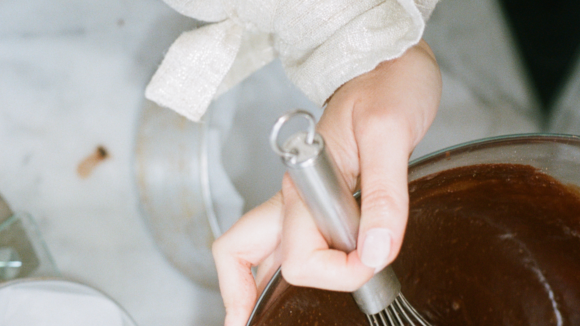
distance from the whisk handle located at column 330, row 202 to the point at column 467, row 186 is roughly 12 cm
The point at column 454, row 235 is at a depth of 53 cm.
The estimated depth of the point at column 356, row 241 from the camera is 44 cm.
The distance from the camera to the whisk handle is 42 cm.
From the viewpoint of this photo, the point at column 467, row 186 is 51 cm away.
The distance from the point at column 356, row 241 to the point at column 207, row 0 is 20 cm.
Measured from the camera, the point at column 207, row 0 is 56 cm away.
